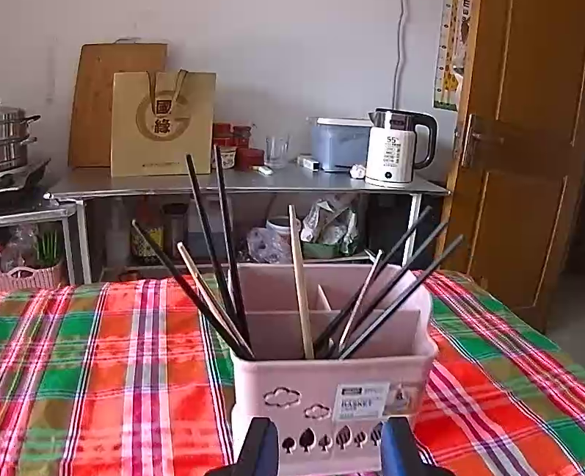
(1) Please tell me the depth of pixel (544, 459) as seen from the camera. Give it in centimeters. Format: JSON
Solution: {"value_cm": 32.5}
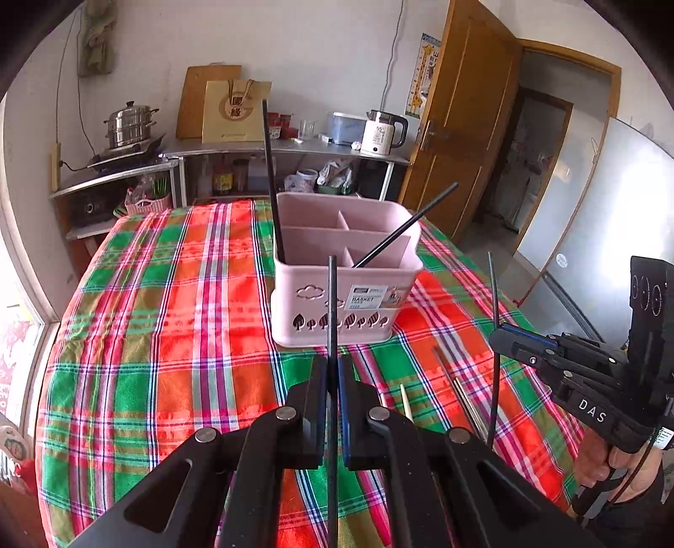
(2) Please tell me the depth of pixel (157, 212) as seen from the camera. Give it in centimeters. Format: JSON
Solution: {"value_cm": 45.2}
